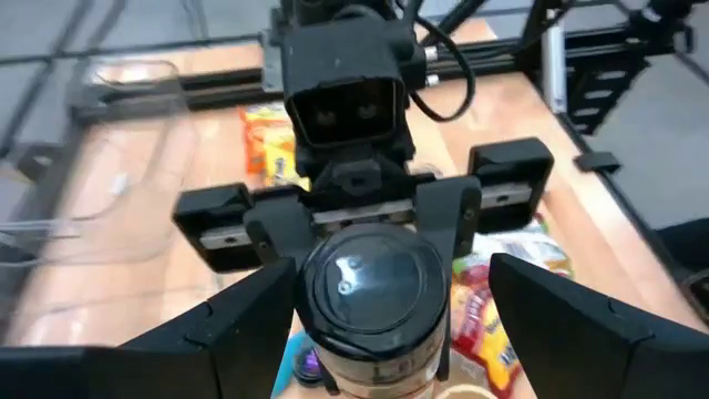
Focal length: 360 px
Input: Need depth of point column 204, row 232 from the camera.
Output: ~7.0 inches.
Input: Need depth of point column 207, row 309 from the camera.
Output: ~2.8 inches.
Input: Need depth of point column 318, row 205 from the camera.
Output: ~7.0 inches.
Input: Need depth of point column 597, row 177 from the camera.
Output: ~18.9 inches.
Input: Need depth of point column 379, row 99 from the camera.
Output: ~5.8 inches.
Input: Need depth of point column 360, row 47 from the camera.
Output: ~5.6 inches.
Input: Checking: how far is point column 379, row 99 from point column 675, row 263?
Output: ~17.5 inches.
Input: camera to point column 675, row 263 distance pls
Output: ~15.8 inches.
